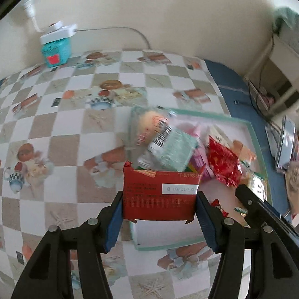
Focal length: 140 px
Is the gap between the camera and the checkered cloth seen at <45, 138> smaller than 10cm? No
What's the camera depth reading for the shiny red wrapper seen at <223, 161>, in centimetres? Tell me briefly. Somewhere near 19.8cm.
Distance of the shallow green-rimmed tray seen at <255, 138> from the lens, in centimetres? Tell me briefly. Around 27.0cm.
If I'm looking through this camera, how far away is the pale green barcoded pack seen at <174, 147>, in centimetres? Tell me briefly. Roughly 17.2cm from the viewpoint.
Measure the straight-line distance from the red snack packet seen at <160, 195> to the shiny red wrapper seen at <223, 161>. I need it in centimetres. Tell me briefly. Estimated: 14.8cm.
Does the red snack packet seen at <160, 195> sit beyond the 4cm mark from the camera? Yes
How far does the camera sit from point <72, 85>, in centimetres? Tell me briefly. 28.7cm from the camera.
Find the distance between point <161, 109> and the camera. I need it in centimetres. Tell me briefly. Estimated at 24.0cm.
